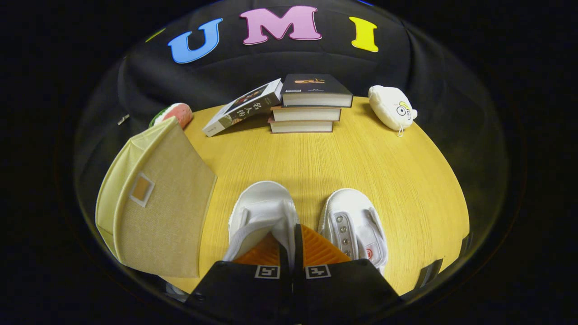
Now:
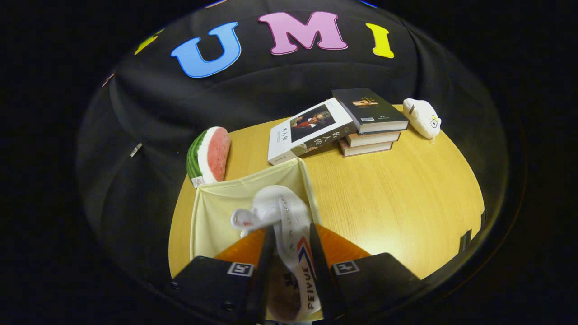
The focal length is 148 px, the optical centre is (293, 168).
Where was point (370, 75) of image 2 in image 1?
[345, 66]
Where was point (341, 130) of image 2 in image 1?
[262, 101]
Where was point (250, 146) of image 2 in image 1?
[203, 121]
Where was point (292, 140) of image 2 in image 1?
[225, 113]
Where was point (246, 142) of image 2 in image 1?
[203, 118]
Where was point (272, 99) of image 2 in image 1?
[238, 84]
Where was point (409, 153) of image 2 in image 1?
[358, 138]
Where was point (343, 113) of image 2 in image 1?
[273, 87]
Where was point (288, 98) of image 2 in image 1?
[252, 83]
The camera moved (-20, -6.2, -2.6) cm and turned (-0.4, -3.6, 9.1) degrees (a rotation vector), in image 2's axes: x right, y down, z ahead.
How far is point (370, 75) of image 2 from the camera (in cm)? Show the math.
Match in image 1: (345, 66)
Lens distortion: too large to triangulate
Estimated depth ≈ 52.0 cm
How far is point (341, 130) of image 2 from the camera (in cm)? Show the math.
Match in image 1: (262, 101)
Lens distortion: too large to triangulate
Estimated depth ≈ 34.3 cm
